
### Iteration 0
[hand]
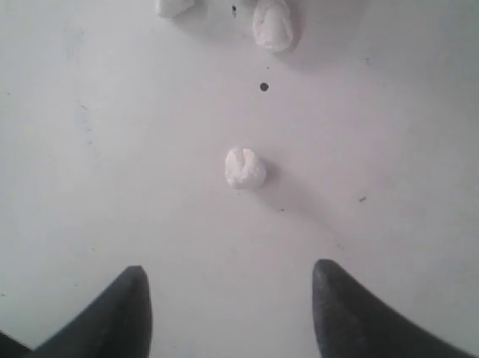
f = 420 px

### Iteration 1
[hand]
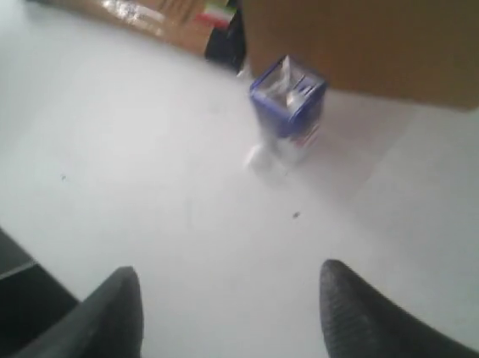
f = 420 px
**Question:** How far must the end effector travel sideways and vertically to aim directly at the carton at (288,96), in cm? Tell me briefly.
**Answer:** 5.0 cm to the right and 2.7 cm up to line up with the carton at (288,96).

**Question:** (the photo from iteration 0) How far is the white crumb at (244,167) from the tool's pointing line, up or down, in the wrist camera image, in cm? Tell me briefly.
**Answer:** Roughly 1.1 cm up.

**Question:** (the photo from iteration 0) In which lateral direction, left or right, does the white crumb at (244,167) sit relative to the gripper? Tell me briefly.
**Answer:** Right, judging by the image.

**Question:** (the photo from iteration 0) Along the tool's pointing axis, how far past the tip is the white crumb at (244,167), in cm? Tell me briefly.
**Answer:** Roughly 9.1 cm.

